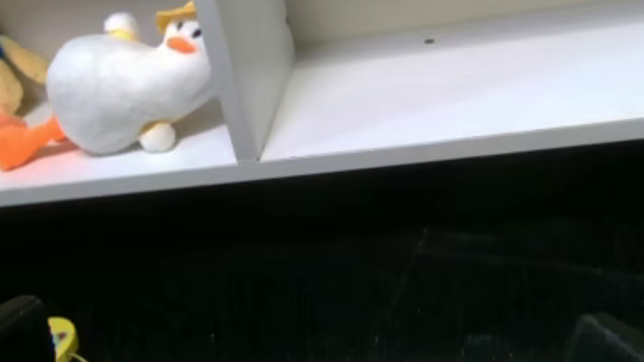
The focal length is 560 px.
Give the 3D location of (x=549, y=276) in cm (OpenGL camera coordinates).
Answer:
(13.2, -5.5, -32.7)

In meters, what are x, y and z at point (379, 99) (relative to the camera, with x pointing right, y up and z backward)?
(0.038, 0.054, -0.364)

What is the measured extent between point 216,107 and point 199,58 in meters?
0.057

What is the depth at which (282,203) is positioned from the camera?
43.9cm

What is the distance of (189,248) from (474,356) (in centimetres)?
21.7

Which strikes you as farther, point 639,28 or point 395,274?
point 639,28

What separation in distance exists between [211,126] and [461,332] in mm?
199

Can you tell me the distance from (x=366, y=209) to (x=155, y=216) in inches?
6.90

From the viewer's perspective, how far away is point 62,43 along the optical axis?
0.476 meters

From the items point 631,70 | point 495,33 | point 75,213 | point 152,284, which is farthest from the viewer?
point 75,213

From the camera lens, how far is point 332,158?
31.3 cm

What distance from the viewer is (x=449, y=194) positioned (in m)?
0.407

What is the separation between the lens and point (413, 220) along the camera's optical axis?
391 millimetres

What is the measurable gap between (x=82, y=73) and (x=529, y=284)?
0.292 metres

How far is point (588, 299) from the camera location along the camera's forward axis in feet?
1.009

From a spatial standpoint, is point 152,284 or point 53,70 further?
point 152,284

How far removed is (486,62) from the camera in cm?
38.8

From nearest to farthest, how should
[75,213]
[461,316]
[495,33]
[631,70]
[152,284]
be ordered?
[461,316], [631,70], [152,284], [495,33], [75,213]

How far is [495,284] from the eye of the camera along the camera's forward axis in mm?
329

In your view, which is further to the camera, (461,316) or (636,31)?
(636,31)

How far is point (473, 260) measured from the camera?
347mm

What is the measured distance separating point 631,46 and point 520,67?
75mm

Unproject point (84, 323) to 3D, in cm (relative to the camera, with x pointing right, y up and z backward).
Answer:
(-15.5, -9.2, -36.6)
